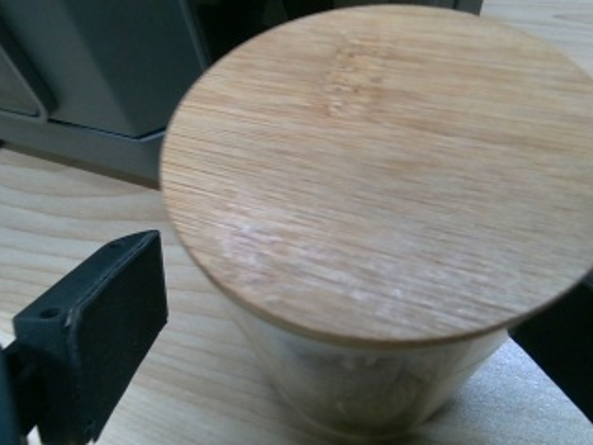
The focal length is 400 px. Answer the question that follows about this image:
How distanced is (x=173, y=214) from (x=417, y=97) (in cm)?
4.1

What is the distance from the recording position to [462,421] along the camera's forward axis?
0.115 meters

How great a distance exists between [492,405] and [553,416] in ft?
0.053

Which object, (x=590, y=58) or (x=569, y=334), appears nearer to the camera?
(x=569, y=334)

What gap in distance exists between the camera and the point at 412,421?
4.16 inches

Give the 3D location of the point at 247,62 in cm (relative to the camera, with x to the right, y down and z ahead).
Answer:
(-0.9, -2.9, 7.3)

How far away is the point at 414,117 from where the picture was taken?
6.1 centimetres

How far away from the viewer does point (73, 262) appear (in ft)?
0.534

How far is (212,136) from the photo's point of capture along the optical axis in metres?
0.063

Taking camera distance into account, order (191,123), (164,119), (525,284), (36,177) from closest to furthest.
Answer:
(525,284), (191,123), (164,119), (36,177)

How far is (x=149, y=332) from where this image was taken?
8.8cm

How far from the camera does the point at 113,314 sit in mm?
73

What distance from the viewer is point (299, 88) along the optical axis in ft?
0.222

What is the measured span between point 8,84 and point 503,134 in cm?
15.2

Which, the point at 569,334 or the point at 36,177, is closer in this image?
the point at 569,334

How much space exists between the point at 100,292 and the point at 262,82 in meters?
0.045

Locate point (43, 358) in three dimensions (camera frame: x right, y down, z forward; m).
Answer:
(-0.039, 0.021, 0.061)

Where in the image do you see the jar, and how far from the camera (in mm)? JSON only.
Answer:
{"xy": [386, 230], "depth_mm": 51}
